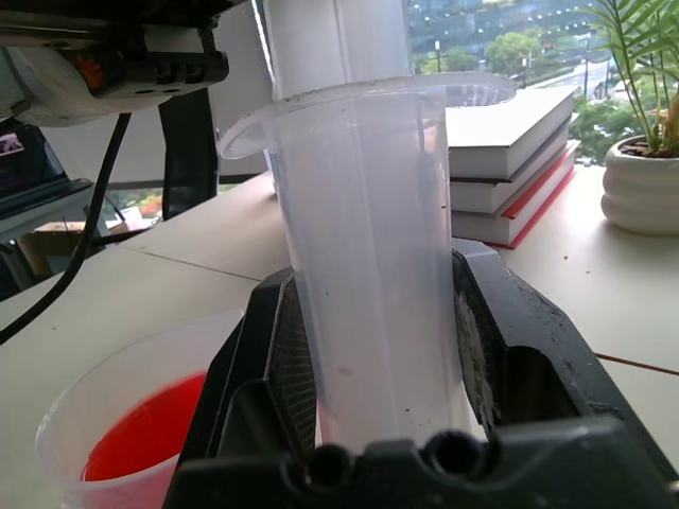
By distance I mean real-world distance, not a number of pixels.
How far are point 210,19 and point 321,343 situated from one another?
0.365ft

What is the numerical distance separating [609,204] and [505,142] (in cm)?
10.4

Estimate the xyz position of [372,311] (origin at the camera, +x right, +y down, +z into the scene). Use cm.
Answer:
(0.8, 1.1, 8.1)

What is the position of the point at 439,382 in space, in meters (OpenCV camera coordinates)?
(0.022, 0.027, 0.087)

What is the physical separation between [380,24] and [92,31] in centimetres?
7.9

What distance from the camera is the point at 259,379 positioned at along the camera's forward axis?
0.063 meters

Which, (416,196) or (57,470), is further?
(57,470)

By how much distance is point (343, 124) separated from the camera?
0.073m

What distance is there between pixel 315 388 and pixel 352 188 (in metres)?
0.044

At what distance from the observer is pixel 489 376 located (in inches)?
2.57

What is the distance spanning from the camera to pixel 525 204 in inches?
15.05

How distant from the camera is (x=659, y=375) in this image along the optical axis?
0.729 ft

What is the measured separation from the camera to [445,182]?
0.080 meters

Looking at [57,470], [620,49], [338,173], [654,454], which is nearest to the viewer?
[654,454]

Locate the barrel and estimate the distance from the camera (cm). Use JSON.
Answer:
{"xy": [371, 266], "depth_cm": 7.8}

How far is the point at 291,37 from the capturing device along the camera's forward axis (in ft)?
0.248

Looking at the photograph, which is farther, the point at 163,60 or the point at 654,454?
the point at 163,60

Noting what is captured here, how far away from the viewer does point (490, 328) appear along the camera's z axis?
0.065 meters
